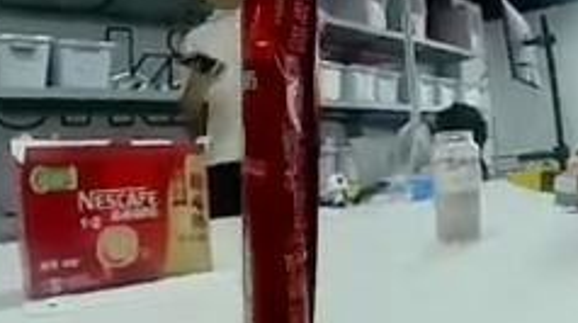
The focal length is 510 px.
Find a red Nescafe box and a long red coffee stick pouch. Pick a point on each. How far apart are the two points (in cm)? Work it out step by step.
Red Nescafe box: pixel (115, 214), depth ~ 56.8 cm
Long red coffee stick pouch: pixel (278, 8), depth ~ 9.1 cm
Gap in the image plane ~ 23.2 cm
Depth gap = 56.8 - 9.1 = 47.7 cm
Straight-line distance = sqrt(gap in the image plane**2 + depth gap**2) = sqrt(23.2**2 + 47.7**2) = 53.0 cm
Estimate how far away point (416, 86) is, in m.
3.865
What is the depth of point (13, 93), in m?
1.923
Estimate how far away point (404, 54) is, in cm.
410.7
